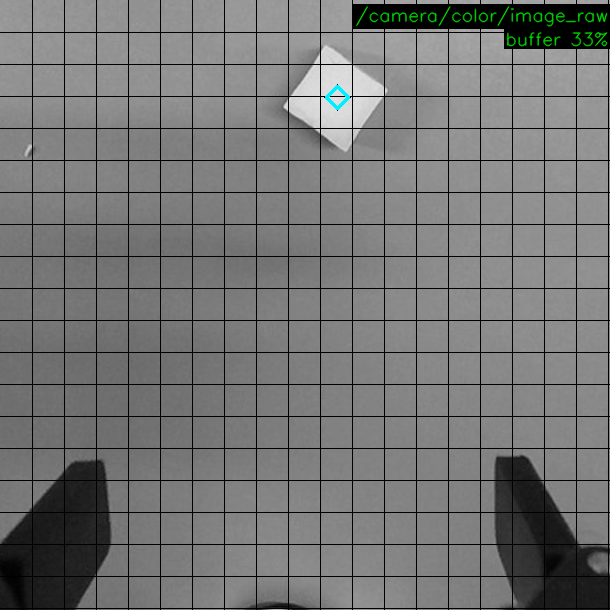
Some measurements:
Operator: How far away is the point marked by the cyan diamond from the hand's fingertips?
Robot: The gap is 395 mm.
